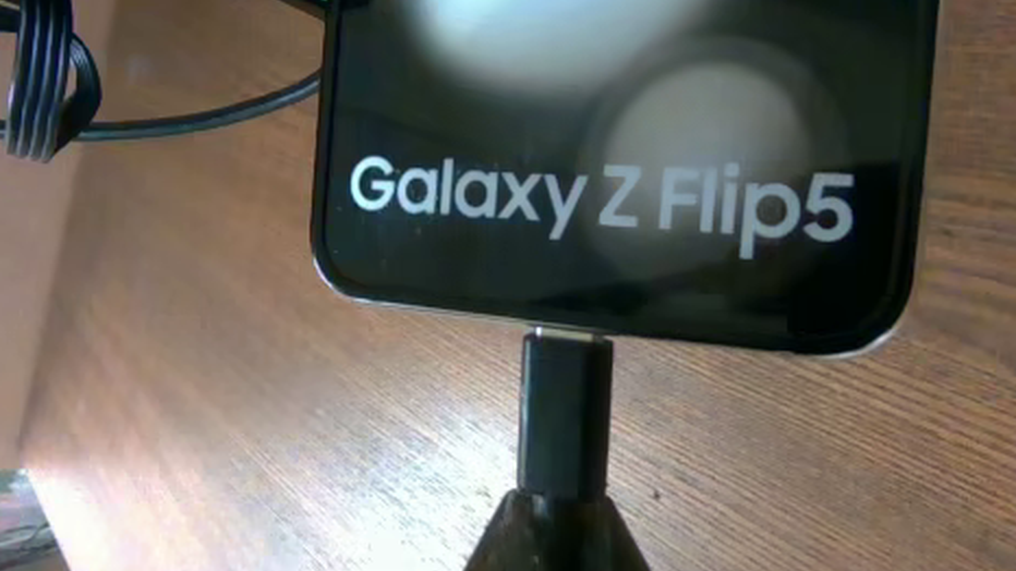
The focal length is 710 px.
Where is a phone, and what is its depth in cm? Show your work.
Position in the image: (629, 79)
Edges: (326, 65), (927, 120)
Span in pixels = √((927 - 326)² + (120 - 65)²) = 604 px
Physical span ≈ 7.1 cm
Distance from the camera = focal length · physical span / span in pixels = 710 · 7.1 / 604 = 8.3 cm
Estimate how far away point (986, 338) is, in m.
0.16
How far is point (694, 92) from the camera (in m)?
0.08
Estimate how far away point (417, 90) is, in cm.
8.7
